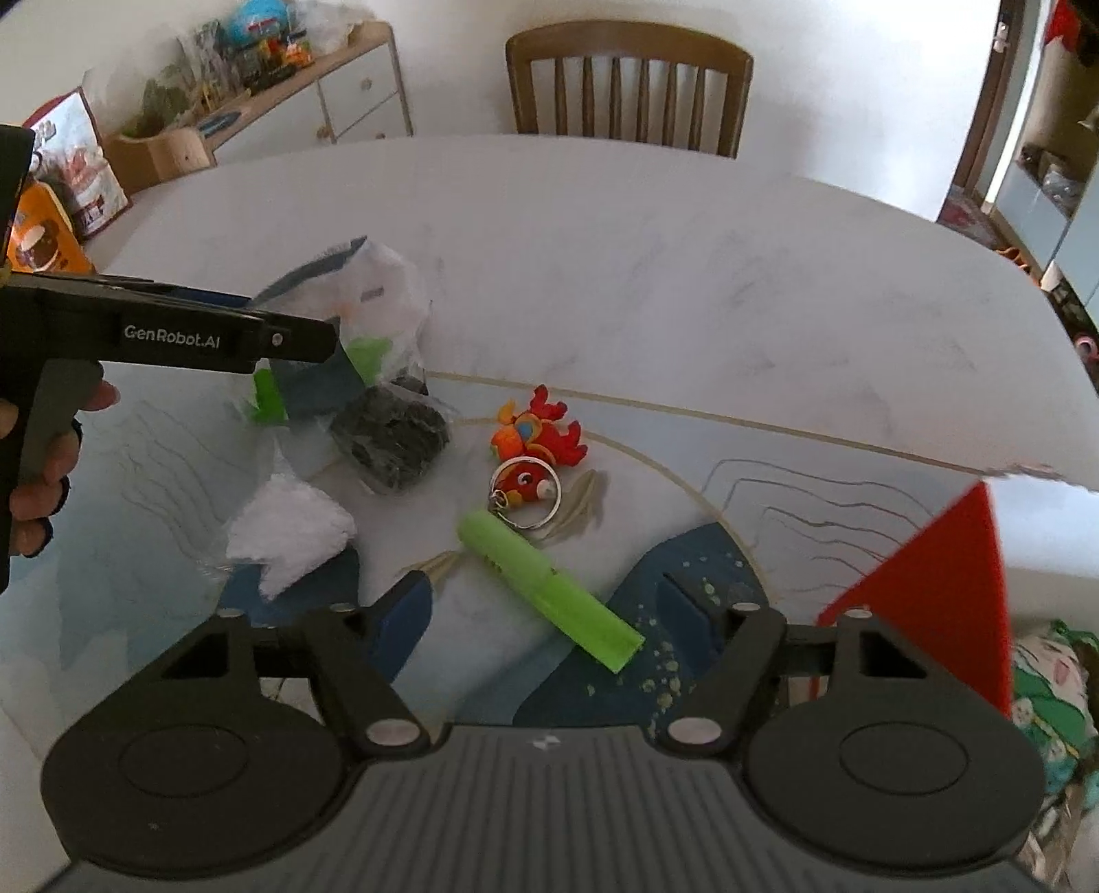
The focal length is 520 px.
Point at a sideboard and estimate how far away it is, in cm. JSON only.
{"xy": [288, 90], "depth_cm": 61.3}
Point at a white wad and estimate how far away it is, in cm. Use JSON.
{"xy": [288, 529], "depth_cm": 18.2}
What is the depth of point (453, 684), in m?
0.17
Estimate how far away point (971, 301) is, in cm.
27.6
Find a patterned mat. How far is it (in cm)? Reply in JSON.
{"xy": [641, 590], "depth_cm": 19.1}
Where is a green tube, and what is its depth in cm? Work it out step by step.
Location: (542, 577)
Edges: (532, 607), (562, 571)
Span in pixels = sqrt((562 - 532)**2 + (607 - 571)**2) = 47 px
Real span ~ 1.7 cm
Depth = focal length * real span / span in pixels = 520 * 1.7 / 47 = 18.8 cm
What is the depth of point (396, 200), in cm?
36.3
